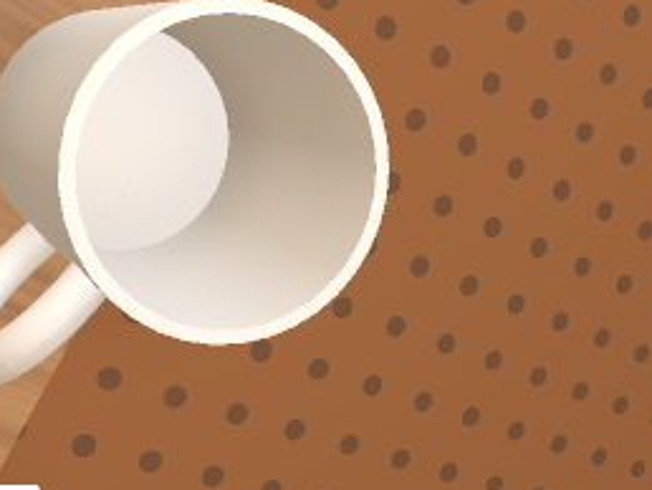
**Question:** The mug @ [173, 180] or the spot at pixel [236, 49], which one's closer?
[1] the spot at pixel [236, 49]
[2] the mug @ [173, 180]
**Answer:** 1

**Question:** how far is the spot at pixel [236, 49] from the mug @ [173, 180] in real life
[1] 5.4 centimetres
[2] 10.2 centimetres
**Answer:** 1

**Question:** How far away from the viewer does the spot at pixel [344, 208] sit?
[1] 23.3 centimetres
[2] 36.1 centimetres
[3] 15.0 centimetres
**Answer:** 1

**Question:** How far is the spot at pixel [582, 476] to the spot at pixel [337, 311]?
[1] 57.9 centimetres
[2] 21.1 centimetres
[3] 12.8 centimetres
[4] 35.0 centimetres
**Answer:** 3

